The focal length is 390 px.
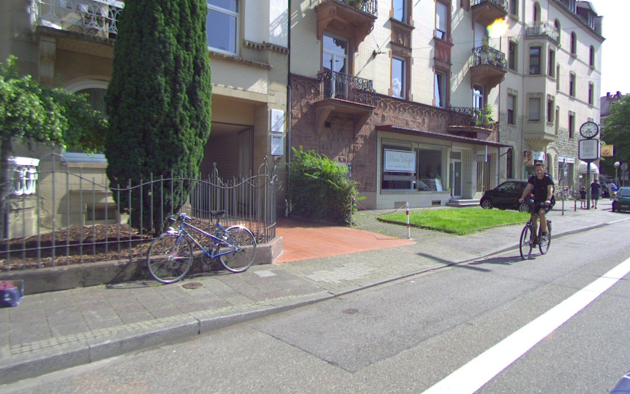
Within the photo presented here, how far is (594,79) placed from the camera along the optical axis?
116ft

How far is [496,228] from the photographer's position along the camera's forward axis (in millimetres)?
11823

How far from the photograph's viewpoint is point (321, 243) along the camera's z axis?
28.2 feet

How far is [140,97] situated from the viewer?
592cm

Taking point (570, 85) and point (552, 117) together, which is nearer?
point (552, 117)

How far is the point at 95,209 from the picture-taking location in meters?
5.13

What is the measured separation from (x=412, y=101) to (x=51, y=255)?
16.5m

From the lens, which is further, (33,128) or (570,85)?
(570,85)

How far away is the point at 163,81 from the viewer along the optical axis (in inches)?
235

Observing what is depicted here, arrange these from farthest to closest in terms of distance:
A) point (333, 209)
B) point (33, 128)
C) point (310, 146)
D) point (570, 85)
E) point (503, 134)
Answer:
point (570, 85), point (503, 134), point (310, 146), point (333, 209), point (33, 128)

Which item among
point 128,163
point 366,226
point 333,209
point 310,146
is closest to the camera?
point 128,163

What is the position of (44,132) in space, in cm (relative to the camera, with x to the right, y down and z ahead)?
(-366, -84, 532)

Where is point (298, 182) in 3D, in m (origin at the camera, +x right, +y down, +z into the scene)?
(-0.56, -0.48, 13.51)

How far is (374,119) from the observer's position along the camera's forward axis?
17.0 m

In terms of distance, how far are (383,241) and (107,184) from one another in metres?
5.83

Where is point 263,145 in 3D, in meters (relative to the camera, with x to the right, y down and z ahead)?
(-1.78, -1.75, 13.58)

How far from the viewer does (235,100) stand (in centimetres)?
1354

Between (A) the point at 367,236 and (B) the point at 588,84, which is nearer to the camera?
(A) the point at 367,236

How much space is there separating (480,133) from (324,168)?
12582 mm

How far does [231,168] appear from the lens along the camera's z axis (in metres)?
16.7

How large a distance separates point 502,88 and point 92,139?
79.2 ft

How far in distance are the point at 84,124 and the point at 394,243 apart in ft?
21.2

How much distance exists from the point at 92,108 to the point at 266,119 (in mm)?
7134
